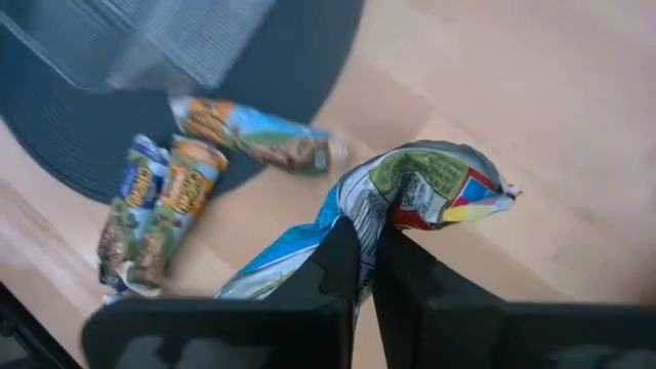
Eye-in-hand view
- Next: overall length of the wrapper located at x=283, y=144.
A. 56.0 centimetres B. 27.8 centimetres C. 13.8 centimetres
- C
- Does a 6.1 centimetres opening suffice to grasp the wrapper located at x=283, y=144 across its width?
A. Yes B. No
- A
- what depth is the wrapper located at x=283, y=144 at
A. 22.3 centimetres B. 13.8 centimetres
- A
